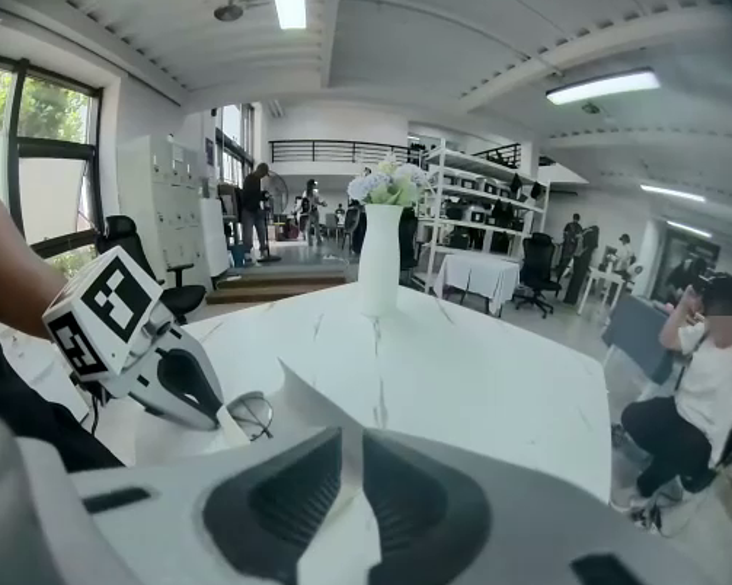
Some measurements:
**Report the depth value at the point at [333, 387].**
0.274 metres

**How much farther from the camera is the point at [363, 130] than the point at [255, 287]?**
1.783 metres

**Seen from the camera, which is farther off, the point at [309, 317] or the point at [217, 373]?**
the point at [309, 317]

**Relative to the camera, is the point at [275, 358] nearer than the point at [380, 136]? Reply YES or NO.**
YES

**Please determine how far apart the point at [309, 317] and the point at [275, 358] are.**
0.156 metres

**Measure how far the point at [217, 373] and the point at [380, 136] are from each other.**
5.786 metres

